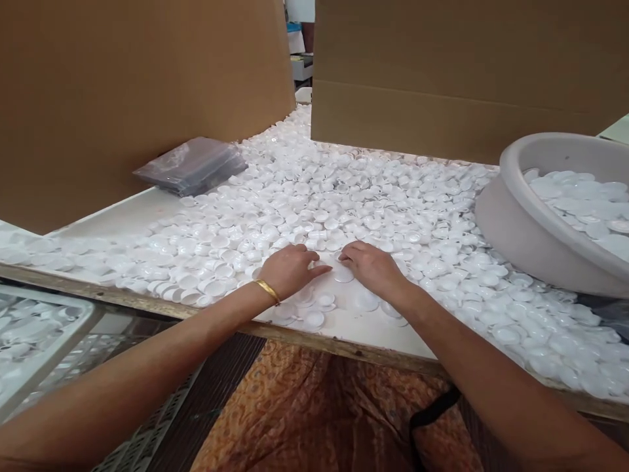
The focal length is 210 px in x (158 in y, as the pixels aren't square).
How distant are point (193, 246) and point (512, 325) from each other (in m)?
0.57

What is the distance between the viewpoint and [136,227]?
0.46 meters

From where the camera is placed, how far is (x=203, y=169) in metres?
0.48

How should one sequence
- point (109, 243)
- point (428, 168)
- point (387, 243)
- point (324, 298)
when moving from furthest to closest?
point (428, 168)
point (109, 243)
point (387, 243)
point (324, 298)

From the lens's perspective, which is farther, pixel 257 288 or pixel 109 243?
pixel 109 243

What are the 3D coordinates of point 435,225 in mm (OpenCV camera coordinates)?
(265, -30, 438)

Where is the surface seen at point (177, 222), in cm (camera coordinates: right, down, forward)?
(-28.6, -3.8, 45.2)

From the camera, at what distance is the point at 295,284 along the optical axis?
281 millimetres

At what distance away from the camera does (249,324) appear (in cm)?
30.6

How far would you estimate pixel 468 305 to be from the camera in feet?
1.06

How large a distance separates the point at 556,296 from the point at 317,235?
429 mm

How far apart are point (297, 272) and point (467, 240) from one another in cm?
33.7

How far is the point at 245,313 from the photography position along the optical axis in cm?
24.2

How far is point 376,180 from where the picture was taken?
493 mm

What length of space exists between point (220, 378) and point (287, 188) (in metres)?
0.98

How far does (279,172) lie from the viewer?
53.4cm

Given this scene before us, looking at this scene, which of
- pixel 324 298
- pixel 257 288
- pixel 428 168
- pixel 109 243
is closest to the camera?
pixel 257 288

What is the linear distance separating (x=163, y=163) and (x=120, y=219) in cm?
19.1

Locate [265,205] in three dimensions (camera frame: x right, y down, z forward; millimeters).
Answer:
(-109, -91, 472)

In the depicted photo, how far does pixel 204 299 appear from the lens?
0.34m

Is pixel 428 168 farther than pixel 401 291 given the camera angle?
Yes

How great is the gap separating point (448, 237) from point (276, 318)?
1.250 ft
